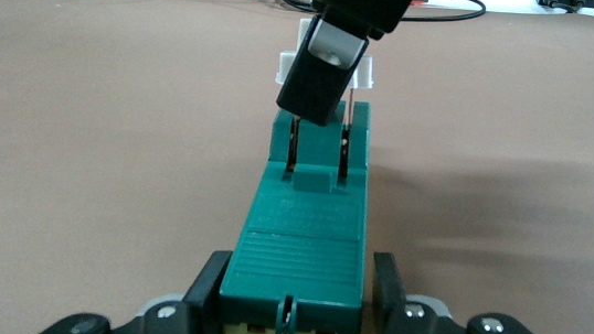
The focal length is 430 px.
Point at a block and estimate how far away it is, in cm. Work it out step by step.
Position in the image: (303, 239)
Edge pixels: (244, 224), (365, 234)
Size in the image = √((365 - 244)² + (234 - 224)²) = 121 px
True size ≈ 4.2 cm
Distance = focal length × true size / size in the image = 430 × 4.2 / 121 = 14.9 cm
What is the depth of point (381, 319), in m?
0.132
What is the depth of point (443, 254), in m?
0.184
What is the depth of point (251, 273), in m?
0.132
